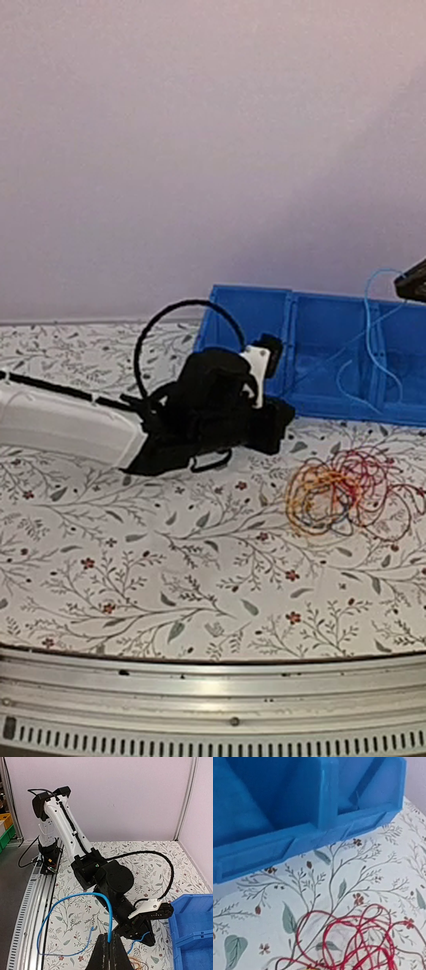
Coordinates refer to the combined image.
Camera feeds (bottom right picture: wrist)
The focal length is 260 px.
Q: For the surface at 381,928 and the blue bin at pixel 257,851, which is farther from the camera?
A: surface at 381,928
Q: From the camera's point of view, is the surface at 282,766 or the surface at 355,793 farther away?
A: surface at 355,793
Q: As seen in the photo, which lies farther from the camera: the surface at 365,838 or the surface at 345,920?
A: surface at 365,838
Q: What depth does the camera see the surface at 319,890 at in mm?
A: 273
